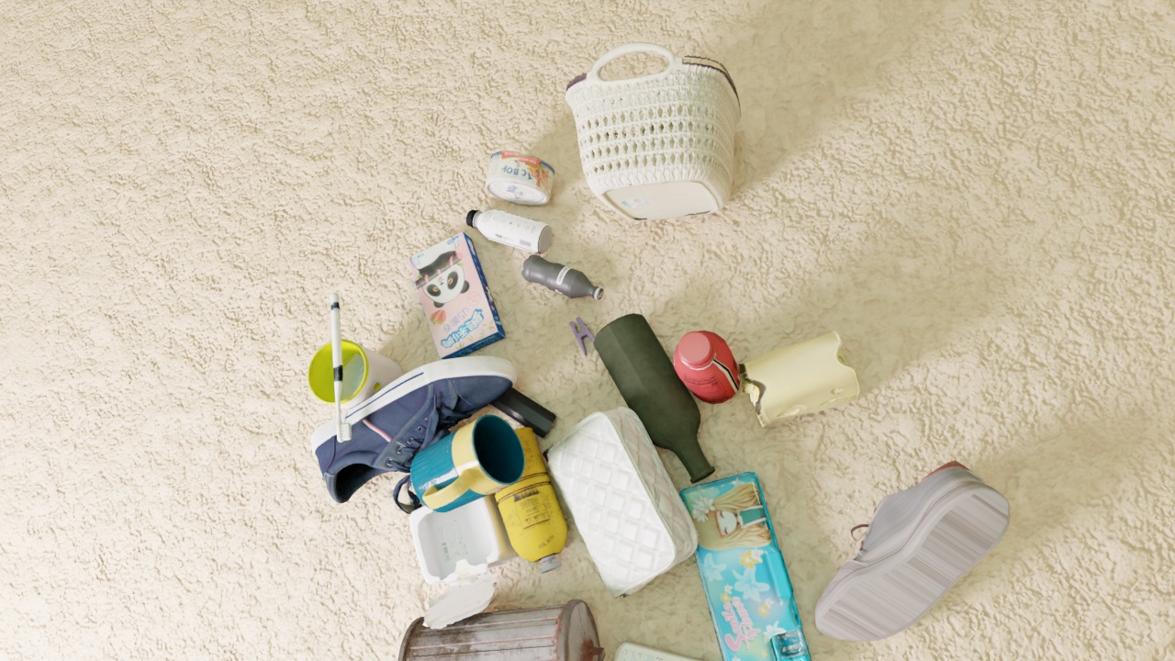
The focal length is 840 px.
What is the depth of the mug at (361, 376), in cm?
107.5
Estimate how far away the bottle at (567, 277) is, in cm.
107.0
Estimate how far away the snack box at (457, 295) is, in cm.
110.7
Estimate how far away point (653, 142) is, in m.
0.90
